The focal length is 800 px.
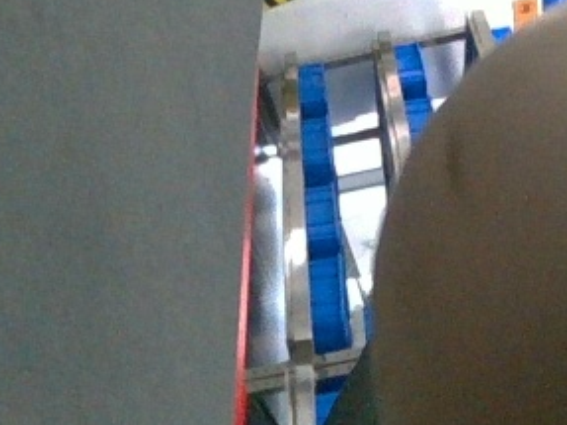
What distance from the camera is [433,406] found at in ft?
0.22

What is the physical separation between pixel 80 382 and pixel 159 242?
17.7 centimetres

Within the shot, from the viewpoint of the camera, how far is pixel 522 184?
0.207 feet

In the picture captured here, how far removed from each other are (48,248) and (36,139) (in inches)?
2.44

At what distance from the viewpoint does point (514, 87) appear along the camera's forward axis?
6.7 centimetres

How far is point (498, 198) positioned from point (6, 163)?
39.8 cm

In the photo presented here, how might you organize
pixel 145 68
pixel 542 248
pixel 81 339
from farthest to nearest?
1. pixel 145 68
2. pixel 81 339
3. pixel 542 248

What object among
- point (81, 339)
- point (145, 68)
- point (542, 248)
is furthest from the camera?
point (145, 68)

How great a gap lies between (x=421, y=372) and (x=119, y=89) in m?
0.56

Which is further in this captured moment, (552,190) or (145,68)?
(145,68)

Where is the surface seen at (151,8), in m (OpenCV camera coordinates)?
(-0.116, -0.181, 0.715)

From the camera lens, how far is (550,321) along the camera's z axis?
6.0 centimetres

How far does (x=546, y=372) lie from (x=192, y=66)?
77.0 centimetres

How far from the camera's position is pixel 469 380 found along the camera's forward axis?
65mm

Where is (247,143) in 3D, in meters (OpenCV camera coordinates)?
(-0.041, -0.084, 0.965)

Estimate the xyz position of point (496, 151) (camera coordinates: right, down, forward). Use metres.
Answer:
(0.018, -0.005, 0.065)

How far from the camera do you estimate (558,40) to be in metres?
0.07

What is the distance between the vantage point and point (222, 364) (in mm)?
706

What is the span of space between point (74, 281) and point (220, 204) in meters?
0.34

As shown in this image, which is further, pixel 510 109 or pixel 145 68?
pixel 145 68

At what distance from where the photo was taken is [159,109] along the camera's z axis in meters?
0.68

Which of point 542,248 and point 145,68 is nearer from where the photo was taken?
point 542,248

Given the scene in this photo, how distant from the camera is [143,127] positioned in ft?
2.08
